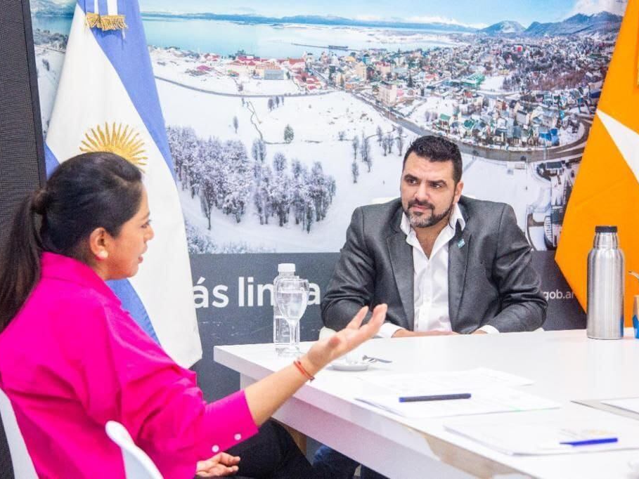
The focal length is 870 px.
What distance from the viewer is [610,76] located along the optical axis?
3.85 m

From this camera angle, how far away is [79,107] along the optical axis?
310 centimetres

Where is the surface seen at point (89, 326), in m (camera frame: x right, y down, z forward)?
(-0.39, 0.15, 1.45)

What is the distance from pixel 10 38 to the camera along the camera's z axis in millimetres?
2708

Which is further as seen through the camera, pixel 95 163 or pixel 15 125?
pixel 15 125

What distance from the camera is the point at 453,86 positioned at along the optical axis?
3857 millimetres

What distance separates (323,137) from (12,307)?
2257 millimetres

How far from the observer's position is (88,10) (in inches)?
123

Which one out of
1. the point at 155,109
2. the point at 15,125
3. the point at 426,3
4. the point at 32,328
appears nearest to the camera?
the point at 32,328

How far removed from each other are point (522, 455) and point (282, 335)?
120cm

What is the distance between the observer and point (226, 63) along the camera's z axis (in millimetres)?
3501

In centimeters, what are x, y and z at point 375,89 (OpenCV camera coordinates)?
(24, -65, 374)

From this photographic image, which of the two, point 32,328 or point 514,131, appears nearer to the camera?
point 32,328

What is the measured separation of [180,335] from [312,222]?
76 cm

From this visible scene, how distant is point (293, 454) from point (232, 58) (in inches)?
73.4

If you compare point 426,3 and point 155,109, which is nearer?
point 155,109

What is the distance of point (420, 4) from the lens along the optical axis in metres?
3.82

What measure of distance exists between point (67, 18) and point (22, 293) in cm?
200

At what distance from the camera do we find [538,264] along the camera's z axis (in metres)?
3.99

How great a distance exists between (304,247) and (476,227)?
2.45 feet

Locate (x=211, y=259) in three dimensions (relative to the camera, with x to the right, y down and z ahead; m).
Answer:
(-0.44, 0.08, 3.54)

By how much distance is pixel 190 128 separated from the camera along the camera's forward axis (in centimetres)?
346

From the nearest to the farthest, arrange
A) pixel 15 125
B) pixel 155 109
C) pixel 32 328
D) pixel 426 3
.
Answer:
pixel 32 328
pixel 15 125
pixel 155 109
pixel 426 3
